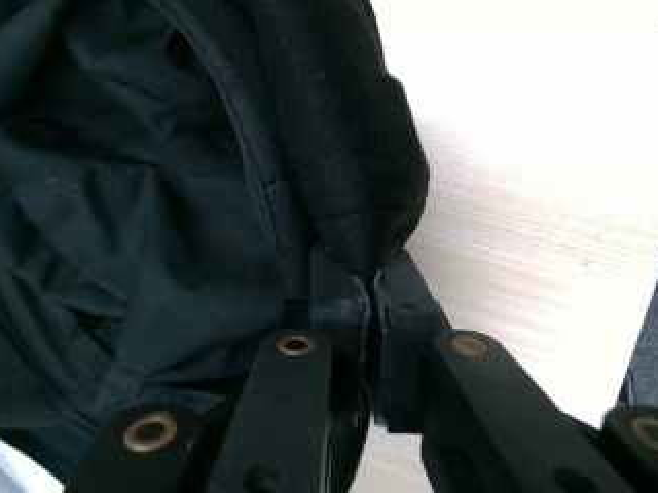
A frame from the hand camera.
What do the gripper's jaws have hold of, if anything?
The gripper is pinching the edge of a piece of dark fabric.
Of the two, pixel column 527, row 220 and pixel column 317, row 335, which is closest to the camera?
pixel column 317, row 335
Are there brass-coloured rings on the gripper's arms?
Yes, several round brass-coloured fittings can be seen on the gripper.
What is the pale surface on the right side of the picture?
A light wooden tabletop
